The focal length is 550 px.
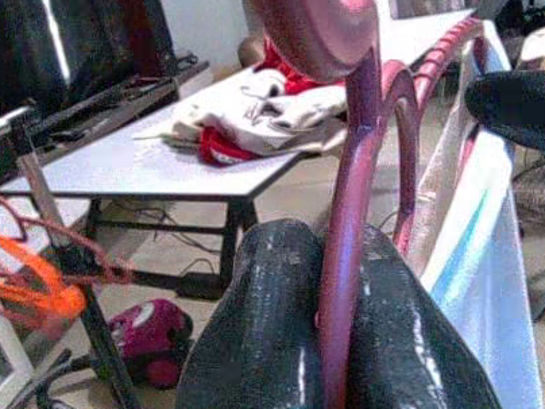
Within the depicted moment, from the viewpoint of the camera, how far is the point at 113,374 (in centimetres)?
77.6

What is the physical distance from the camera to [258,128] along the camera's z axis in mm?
900

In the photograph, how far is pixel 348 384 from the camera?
62 millimetres

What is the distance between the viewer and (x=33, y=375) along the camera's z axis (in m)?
1.435

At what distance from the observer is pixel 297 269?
72 millimetres

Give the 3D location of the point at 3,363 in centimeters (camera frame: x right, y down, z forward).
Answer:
(-67.7, 40.0, 137.7)

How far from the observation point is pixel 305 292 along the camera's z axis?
69 millimetres

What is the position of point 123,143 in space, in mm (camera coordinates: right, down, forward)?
(-322, -132, 1173)

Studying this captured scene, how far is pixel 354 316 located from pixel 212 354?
0.058ft

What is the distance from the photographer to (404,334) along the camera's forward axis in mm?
64

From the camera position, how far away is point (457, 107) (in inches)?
8.41

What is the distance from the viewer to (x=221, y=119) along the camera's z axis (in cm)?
91.8

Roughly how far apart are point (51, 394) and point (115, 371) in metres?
0.776

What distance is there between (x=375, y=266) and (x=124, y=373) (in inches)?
30.64

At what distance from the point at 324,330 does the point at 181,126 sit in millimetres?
973

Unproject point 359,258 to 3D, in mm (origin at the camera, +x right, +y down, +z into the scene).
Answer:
(11, 7, 70)
